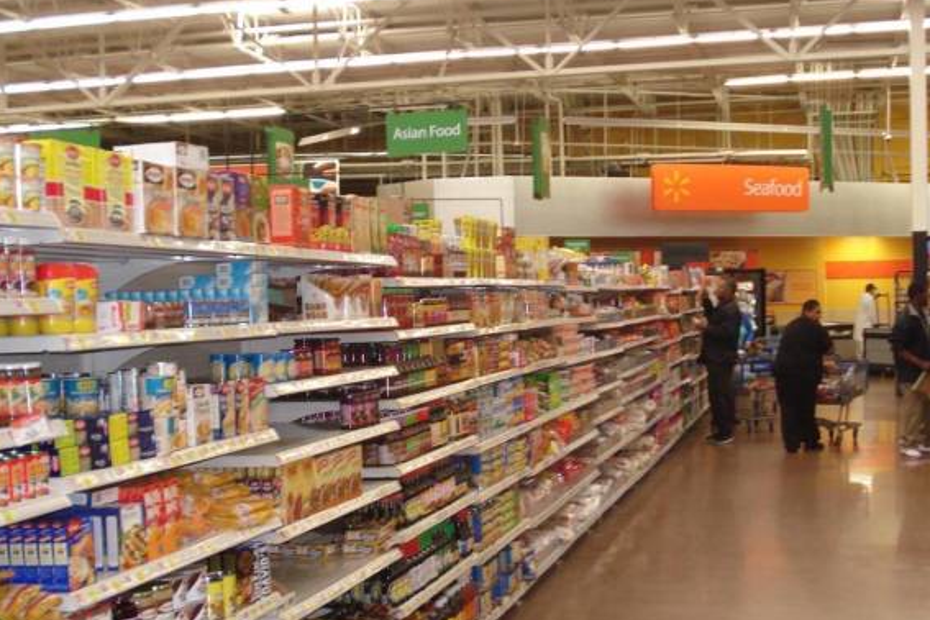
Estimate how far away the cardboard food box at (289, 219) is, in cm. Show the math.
Edge pixels: (289, 184), (289, 246)
Actual size ≈ 22.9 cm
Size in pixels = 246 - 184 = 62 px
Focal length ≈ 1160 px
Depth = focal length × actual size / size in pixels = 1160 × 22.9 / 62 = 428.5 cm
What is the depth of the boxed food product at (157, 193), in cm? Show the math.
Edge pixels: (153, 162), (154, 235)
Actual size ≈ 21.5 cm
Size in pixels = √((154 - 153)² + (235 - 162)²) = 73 px
Depth = focal length × actual size / size in pixels = 1160 × 21.5 / 73 = 341.6 cm
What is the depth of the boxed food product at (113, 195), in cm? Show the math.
Edge pixels: (109, 150), (109, 229)
Actual size ≈ 22.3 cm
Size in pixels = 229 - 150 = 79 px
Depth = focal length × actual size / size in pixels = 1160 × 22.3 / 79 = 327.4 cm
